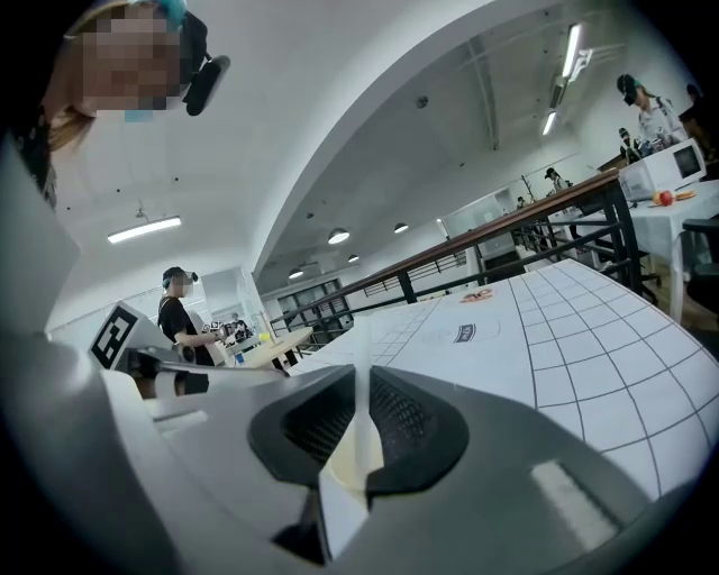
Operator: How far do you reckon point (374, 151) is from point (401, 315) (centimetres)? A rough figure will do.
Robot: Approximately 311 cm
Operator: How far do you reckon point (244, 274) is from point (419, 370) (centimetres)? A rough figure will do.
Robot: Approximately 378 cm
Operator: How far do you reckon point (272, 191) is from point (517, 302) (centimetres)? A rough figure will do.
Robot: Approximately 250 cm
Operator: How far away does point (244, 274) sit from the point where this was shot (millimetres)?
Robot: Approximately 3086 mm
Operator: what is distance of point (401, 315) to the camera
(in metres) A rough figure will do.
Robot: Approximately 0.75 m
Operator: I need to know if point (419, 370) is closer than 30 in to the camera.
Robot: Yep
